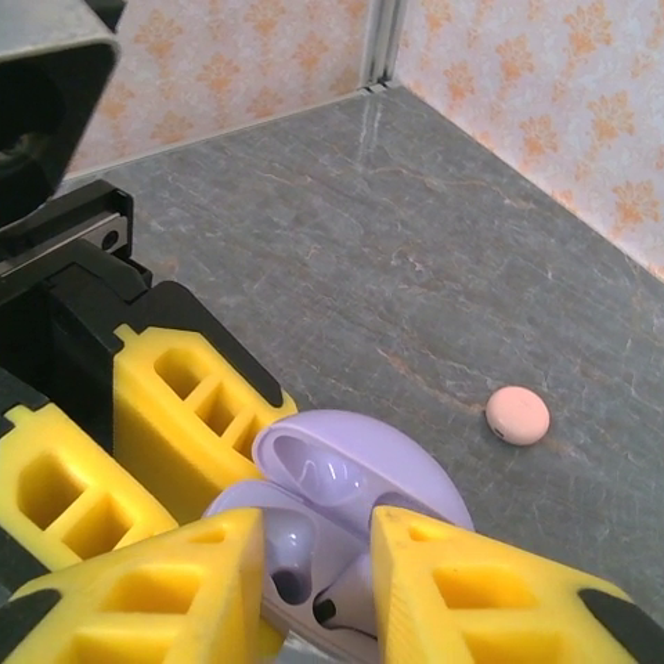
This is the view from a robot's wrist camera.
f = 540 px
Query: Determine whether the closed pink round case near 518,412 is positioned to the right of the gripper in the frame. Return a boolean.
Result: true
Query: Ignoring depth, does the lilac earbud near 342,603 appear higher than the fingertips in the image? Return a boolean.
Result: False.
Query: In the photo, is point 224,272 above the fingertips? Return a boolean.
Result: True.
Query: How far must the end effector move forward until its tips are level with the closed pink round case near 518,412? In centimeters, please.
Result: Looking down the gripper's axis, the fingertips are behind the closed pink round case near 518,412 by 28.8 cm.
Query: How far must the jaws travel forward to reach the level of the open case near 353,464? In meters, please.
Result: The along-axis distance from the fingertips to the open case near 353,464 works out to 0.009 m.
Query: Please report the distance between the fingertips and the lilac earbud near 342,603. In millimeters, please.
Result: The lilac earbud near 342,603 sits 12 mm from the gripper's fingertips.
